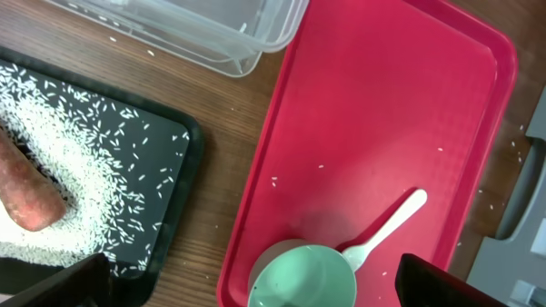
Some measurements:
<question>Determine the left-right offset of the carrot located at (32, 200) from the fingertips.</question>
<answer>176 mm to the left.</answer>
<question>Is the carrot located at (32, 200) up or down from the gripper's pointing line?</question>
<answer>Down.</answer>
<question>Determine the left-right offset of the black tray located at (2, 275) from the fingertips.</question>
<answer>217 mm to the left.</answer>
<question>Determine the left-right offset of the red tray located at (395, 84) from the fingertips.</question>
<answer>162 mm to the right.</answer>
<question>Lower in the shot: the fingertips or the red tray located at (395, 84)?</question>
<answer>The fingertips.</answer>
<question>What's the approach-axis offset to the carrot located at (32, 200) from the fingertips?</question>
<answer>Roughly 123 mm.</answer>
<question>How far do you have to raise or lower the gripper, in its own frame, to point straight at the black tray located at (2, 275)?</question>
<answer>123 mm down.</answer>
